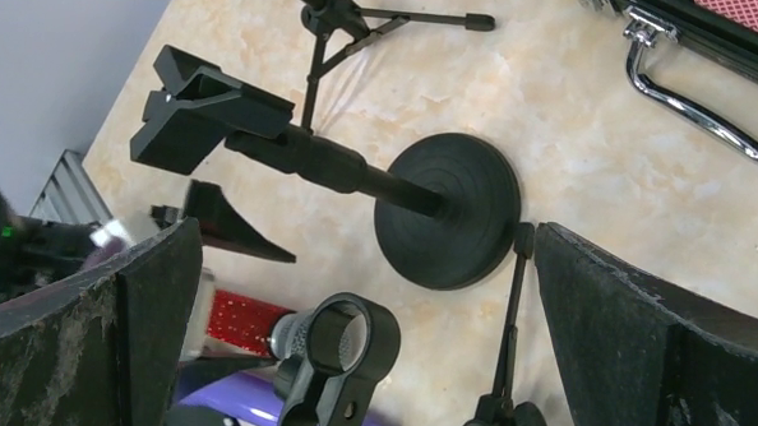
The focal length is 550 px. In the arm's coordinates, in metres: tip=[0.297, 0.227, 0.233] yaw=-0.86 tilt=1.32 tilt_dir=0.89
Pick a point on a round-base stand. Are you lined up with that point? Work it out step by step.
Round-base stand: at (447, 212)
Going straight down, the gripper lands at: (591, 315)
Error right in the image ≈ -0.080 m
Error up in the image ≈ 0.071 m
Image right, in the arm's axes = (cos(yaw), sin(yaw)) = (cos(-0.86), sin(-0.86)) = (0.652, -0.758)
Image up, in the arm's axes = (-sin(yaw), cos(yaw)) = (0.758, 0.652)
Move = error right * image right + error up * image up = -0.080 * (0.652, -0.758) + 0.071 * (0.758, 0.652) = (0.002, 0.107) m
New position = tip + move = (0.297, 0.227) + (0.002, 0.107) = (0.299, 0.334) m
Distance to move = sqrt(0.002^2 + 0.107^2) = 0.107 m
Lined up (within 0.02 m)? 0.107 >= 0.02, so no
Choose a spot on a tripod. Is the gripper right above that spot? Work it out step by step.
Tripod: at (333, 15)
Going straight down, the gripper lands at: (591, 315)
Error right in the image ≈ -0.143 m
Error up in the image ≈ 0.226 m
Image right, in the arm's axes = (cos(yaw), sin(yaw)) = (cos(-0.86), sin(-0.86)) = (0.652, -0.758)
Image up, in the arm's axes = (-sin(yaw), cos(yaw)) = (0.758, 0.652)
Move = error right * image right + error up * image up = -0.143 * (0.652, -0.758) + 0.226 * (0.758, 0.652) = (0.078, 0.256) m
New position = tip + move = (0.297, 0.227) + (0.078, 0.256) = (0.375, 0.483) m
Distance to move = sqrt(0.078^2 + 0.256^2) = 0.268 m
Lined up (within 0.02 m)? 0.268 >= 0.02, so no
